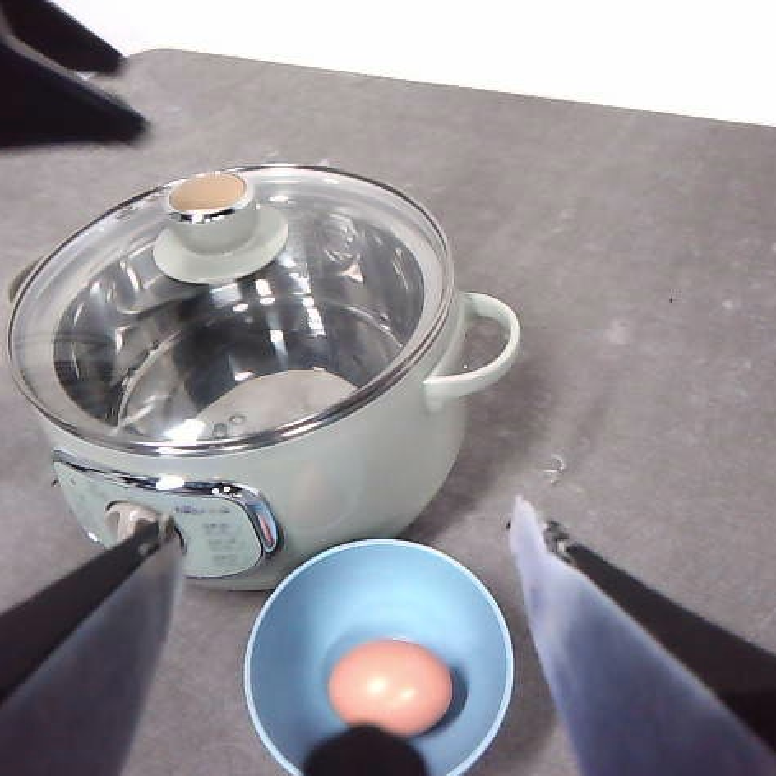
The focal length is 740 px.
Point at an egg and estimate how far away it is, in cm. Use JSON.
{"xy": [390, 683], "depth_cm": 34.3}
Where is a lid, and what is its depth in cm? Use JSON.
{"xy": [235, 308], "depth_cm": 50.2}
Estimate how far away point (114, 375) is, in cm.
45.5
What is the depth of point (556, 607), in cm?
11.4
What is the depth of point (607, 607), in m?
0.10
